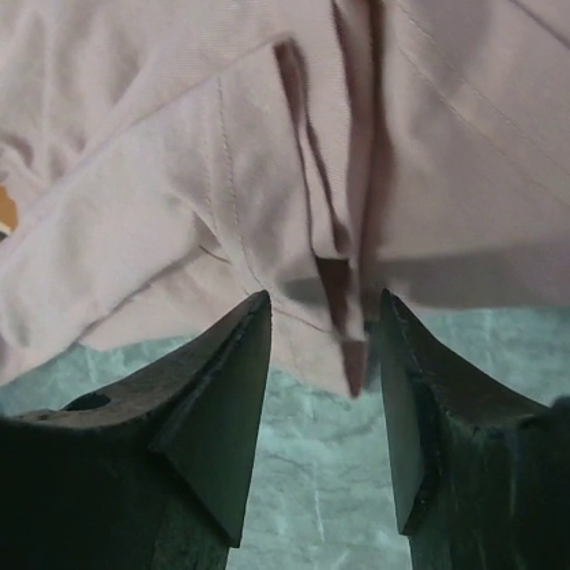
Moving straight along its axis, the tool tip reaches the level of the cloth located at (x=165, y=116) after 1.9 inches.
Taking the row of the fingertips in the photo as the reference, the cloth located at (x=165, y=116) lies above it.
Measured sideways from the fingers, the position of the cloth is 1.9 inches left.
